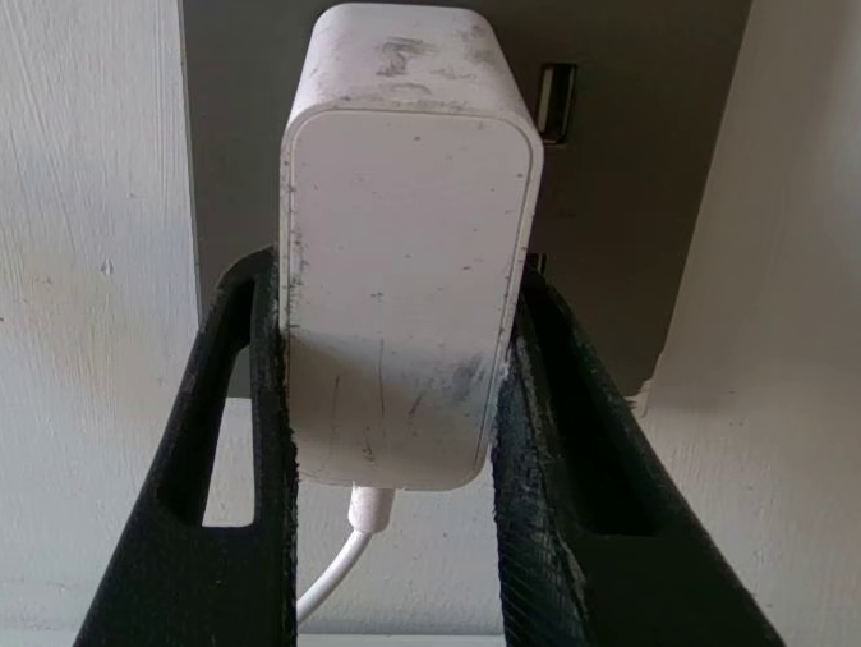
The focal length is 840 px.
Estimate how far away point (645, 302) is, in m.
0.156
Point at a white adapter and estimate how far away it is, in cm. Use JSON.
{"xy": [409, 140], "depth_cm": 9.8}
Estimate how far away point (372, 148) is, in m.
0.099
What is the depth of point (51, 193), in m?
0.170
